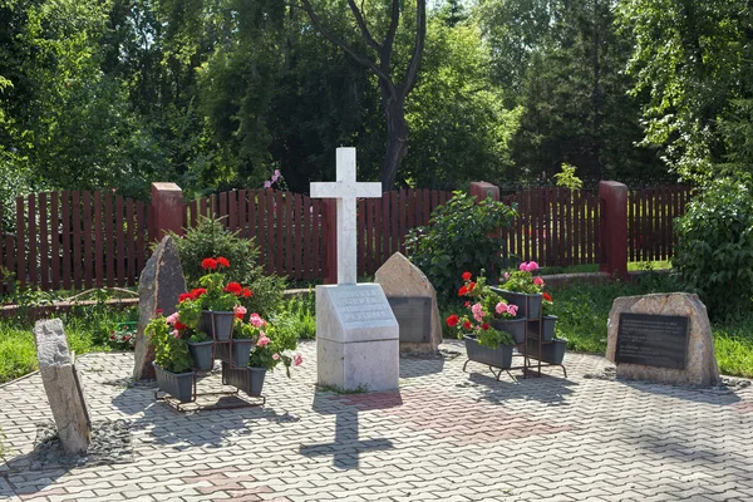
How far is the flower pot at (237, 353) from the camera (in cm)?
911.7
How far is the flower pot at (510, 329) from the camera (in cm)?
1031.2
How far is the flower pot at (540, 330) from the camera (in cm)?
1050.8
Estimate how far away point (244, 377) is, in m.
9.09
